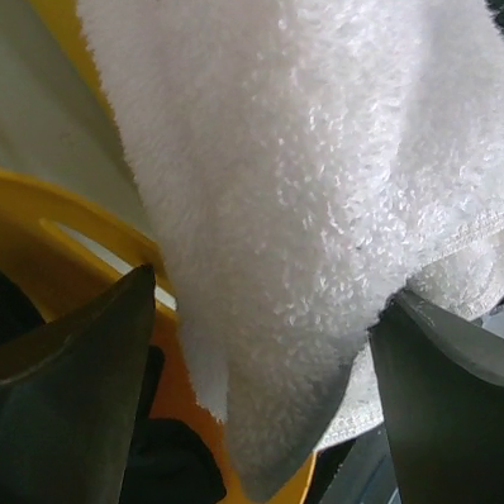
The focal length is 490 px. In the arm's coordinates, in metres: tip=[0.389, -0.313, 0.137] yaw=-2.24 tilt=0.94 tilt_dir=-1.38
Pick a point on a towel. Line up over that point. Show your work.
Towel: pixel (312, 75)
Going straight down, the gripper lands at: (87, 201)
Gap right in the image ≈ -0.019 m (measured in the arm's xy plane; from this camera angle, the point appears right of the landing spot)
Gap up in the image ≈ 0.054 m
Image right, in the arm's axes = (cos(yaw), sin(yaw)) = (cos(-2.24), sin(-2.24)) = (-0.620, -0.784)
Image up, in the arm's axes = (-sin(yaw), cos(yaw)) = (0.784, -0.620)
Move = gap right × image right + gap up × image up = -0.019 × (-0.620, -0.784) + 0.054 × (0.784, -0.620) = (0.054, -0.019) m
New position = tip + move = (0.389, -0.313) + (0.054, -0.019) = (0.443, -0.332) m
Distance to move = √(0.054² + (-0.019)²) = 0.057 m
Lined up to begin with (within 0.02 m)? 0.057 ≥ 0.02, so no
